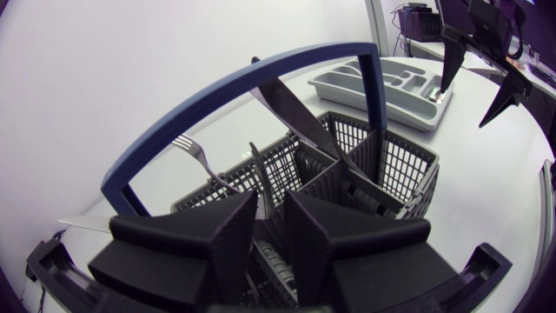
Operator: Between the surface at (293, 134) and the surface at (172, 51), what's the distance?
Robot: Around 507 mm.
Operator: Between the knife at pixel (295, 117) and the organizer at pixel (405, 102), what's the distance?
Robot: Around 381 mm.
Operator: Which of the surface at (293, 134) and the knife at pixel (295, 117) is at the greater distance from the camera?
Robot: The surface at (293, 134).
